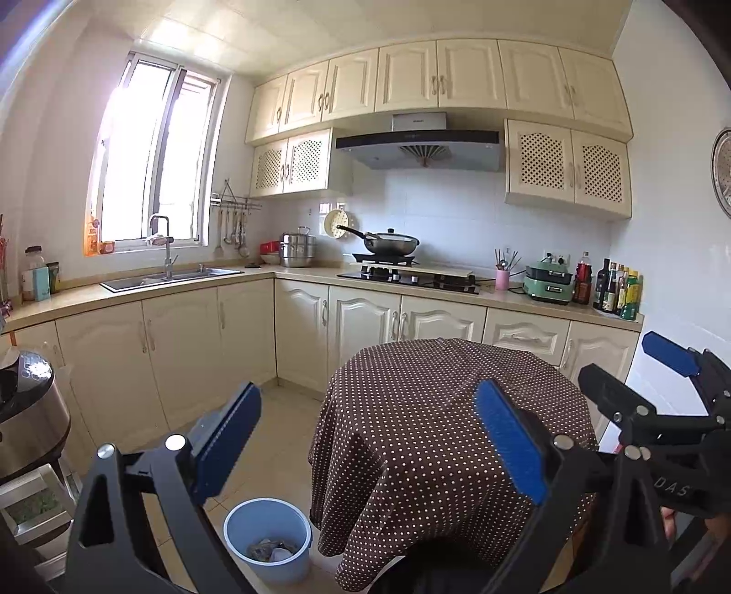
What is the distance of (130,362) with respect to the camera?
850mm

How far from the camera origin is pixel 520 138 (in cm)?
115.4

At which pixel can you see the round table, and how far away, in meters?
(457, 411), 0.458 meters

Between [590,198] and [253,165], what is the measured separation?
2.351 metres

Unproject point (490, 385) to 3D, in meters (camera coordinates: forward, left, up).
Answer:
(0.104, -0.050, -0.033)

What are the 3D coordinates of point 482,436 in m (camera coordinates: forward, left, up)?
(0.384, -0.180, -0.206)

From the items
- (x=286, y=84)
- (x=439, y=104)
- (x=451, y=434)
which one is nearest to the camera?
(x=451, y=434)

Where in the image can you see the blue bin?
(267, 539)

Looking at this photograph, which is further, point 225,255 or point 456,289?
point 225,255

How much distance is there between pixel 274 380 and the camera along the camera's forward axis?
1779mm

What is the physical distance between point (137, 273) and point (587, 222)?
271.9 cm

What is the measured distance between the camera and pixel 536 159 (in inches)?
45.11

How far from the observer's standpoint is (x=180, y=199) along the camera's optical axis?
1.567 meters

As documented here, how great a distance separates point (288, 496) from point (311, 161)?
193.9cm

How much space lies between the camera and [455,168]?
5.318ft

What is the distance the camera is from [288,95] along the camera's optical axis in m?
1.572

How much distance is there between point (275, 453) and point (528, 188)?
184.9 cm

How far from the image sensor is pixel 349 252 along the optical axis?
2.032 metres

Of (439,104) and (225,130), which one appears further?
(225,130)
